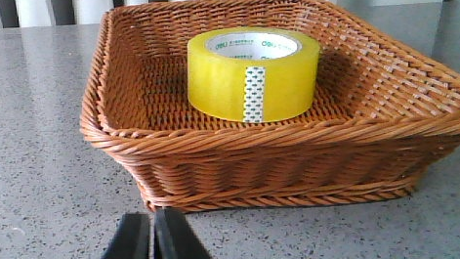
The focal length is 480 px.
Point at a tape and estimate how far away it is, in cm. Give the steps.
Position in the image: (250, 73)
Opposite edges: (188, 75), (315, 75)
Apparent size = 315 - 188 = 127 px
Actual size: about 10.5 cm
Depth = focal length * actual size / apparent size = 480 * 10.5 / 127 = 39.7 cm
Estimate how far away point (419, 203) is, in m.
0.307
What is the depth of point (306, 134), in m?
0.254
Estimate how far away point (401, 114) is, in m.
0.344
